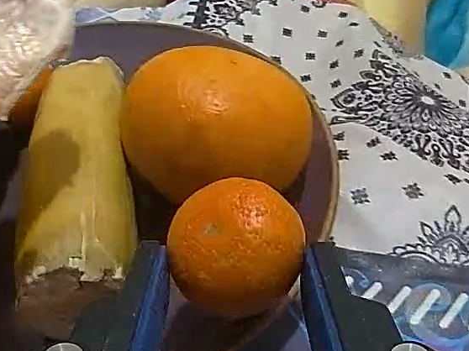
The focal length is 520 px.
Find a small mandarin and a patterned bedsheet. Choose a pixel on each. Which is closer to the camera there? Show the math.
Small mandarin: pixel (234, 243), depth ≈ 11.1 cm
Patterned bedsheet: pixel (455, 165), depth ≈ 20.7 cm
Depths: 11.1 < 20.7
Closer: small mandarin
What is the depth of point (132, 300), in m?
0.094
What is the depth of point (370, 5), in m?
0.385
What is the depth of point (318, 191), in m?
0.169
